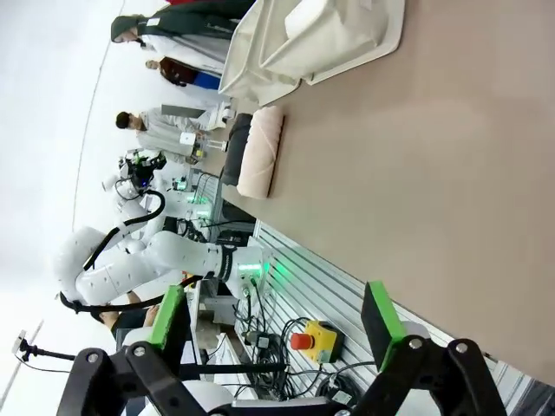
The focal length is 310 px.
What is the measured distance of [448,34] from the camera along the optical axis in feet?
0.966

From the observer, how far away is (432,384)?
0.281 feet

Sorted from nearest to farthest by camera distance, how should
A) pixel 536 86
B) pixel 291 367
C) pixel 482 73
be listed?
pixel 536 86
pixel 482 73
pixel 291 367

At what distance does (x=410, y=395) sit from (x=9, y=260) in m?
5.947

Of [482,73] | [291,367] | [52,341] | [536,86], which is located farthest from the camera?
[52,341]

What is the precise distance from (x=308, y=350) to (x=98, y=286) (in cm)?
62.4

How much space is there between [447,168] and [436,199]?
3.6 cm

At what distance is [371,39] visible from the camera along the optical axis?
376 millimetres

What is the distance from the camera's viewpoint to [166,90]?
4688mm

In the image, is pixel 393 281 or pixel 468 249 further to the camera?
pixel 393 281

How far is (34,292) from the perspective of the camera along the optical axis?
4071 mm

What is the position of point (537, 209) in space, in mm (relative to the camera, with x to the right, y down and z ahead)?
(215, -4, 200)

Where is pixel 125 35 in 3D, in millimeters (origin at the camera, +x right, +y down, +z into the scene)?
(-1066, -1248, 1783)

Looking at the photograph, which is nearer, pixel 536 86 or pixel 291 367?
pixel 536 86

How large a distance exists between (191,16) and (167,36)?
7.71 inches

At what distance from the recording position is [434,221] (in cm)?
30.6

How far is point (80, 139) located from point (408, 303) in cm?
530.1

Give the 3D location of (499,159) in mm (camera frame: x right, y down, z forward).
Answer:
(205, -51, 240)

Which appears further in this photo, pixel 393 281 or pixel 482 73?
pixel 393 281

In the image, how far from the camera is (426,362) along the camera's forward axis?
0.087 metres

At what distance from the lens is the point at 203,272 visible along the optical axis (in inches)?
39.18

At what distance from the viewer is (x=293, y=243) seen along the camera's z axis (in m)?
0.902

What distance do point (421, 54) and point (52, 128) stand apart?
5410 mm
